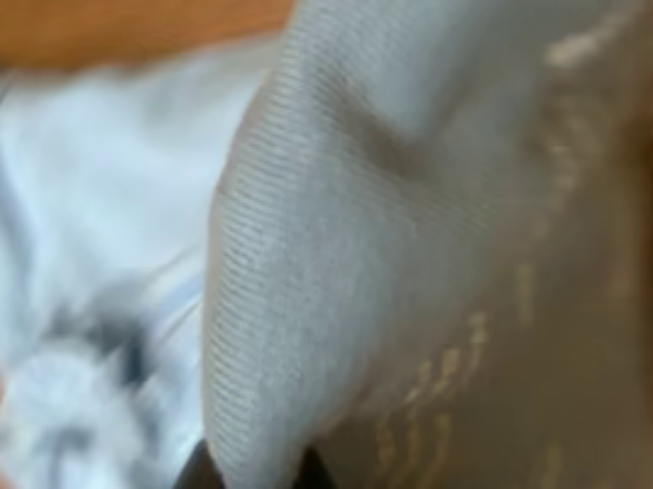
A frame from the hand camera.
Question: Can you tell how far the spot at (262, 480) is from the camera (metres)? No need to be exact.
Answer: 0.08

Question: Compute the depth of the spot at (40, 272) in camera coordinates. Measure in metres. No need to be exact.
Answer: 0.34

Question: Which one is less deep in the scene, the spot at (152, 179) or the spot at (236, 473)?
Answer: spot at (236, 473)

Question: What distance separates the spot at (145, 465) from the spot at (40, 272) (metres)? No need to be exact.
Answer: 0.10

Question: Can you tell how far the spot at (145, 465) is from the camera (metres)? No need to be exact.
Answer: 0.36

